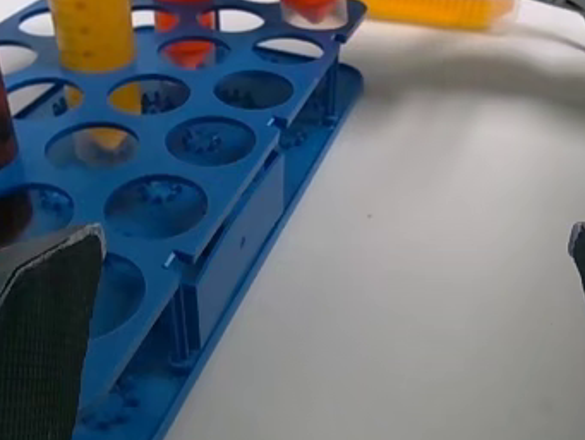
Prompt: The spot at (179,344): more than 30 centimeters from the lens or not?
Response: No.

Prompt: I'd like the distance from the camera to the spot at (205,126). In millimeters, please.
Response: Looks like 224 millimeters.

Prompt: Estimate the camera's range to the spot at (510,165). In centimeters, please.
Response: Somewhere near 27.9 centimeters.

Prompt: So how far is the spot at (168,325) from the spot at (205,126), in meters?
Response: They're about 0.072 meters apart.

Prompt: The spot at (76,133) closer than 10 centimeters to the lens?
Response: No.

